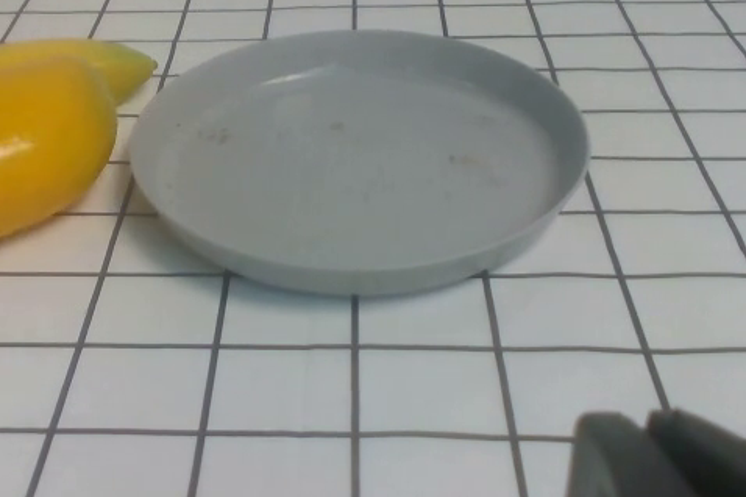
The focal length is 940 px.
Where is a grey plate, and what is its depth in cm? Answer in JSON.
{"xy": [358, 275], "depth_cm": 33.9}
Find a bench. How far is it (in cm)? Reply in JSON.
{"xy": [258, 463], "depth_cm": 29.5}
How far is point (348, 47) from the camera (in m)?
0.48
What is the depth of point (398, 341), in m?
0.33
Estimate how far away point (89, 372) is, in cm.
33.0
